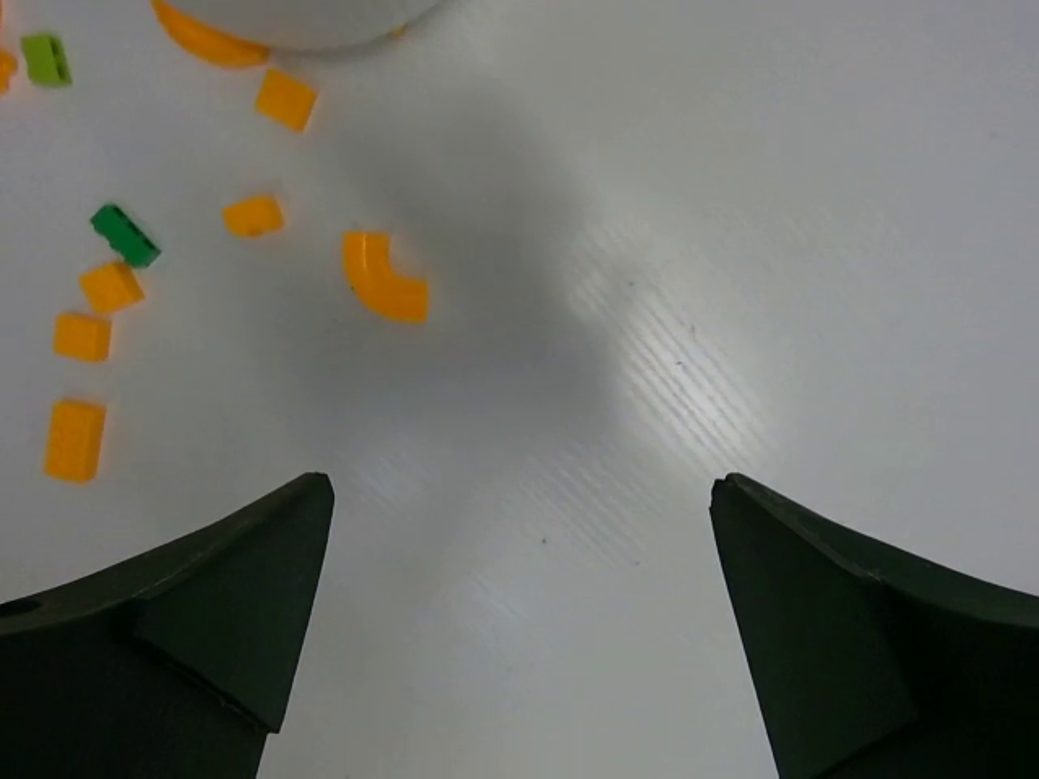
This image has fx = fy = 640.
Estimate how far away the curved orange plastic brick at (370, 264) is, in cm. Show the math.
Actual size ≈ 4.3 cm
Endpoints: (345, 234), (419, 322)
Size in pixels = √((419 − 345)² + (322 − 234)²) = 115 px
Distance from the camera = focal length × actual size ÷ size in pixels = 640 × 4.3 ÷ 115 = 23.9 cm
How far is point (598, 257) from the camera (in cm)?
24.7
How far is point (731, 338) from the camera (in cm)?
25.4
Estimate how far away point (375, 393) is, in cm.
26.0
